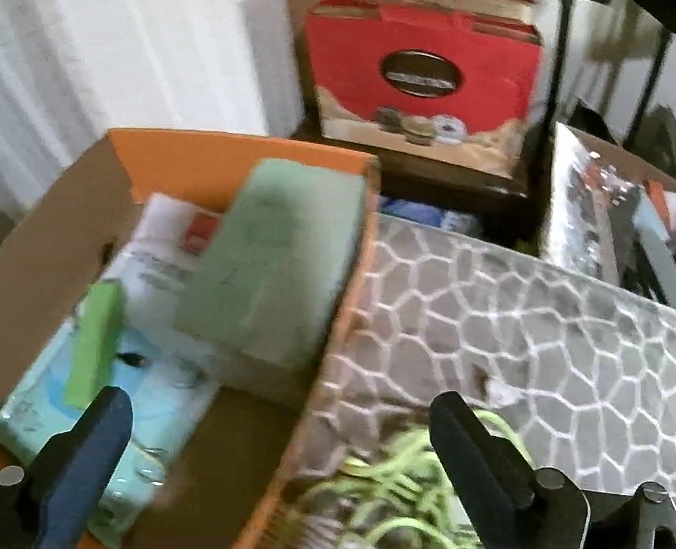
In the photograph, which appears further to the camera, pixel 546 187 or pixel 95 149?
pixel 546 187

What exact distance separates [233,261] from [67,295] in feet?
0.657

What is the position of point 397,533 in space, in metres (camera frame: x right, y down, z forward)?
(0.041, 0.154, 0.211)

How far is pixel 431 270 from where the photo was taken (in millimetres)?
314

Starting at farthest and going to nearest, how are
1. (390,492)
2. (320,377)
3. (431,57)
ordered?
(431,57) → (390,492) → (320,377)

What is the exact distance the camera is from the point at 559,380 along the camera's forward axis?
26.0cm

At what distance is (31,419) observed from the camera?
0.226 m

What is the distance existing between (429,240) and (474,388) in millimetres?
125

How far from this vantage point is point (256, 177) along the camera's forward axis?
24.2cm

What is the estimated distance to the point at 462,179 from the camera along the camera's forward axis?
0.637 metres

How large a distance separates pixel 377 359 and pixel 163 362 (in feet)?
0.478

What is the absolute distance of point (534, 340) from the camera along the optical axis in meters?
0.278

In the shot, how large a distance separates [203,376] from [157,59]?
0.352 m

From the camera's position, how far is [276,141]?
10.33 inches

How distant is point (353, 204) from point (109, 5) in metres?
0.303

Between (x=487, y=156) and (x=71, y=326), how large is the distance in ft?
1.990

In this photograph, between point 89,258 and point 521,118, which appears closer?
point 89,258

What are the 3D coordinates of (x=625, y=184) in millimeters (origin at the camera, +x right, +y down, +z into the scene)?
(498, -150, 567)

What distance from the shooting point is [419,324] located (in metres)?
0.290

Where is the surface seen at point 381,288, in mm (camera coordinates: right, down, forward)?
(33, 10, 308)

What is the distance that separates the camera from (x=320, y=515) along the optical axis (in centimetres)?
22.0

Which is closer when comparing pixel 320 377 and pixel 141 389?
pixel 320 377

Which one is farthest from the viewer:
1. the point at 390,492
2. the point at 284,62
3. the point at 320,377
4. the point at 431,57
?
the point at 284,62
